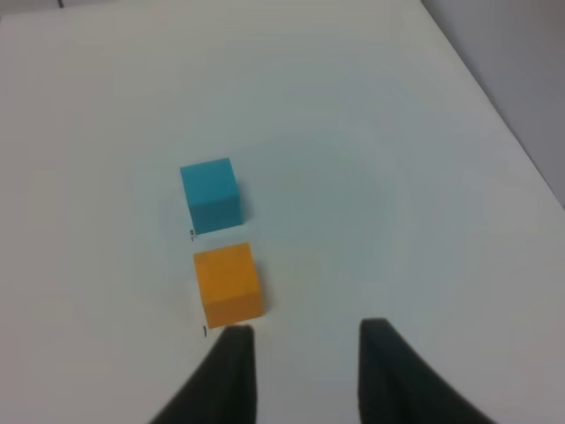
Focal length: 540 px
Is the blue cube seen at x=208, y=181's width under 9 centimeters?
(A) Yes
(B) No
A
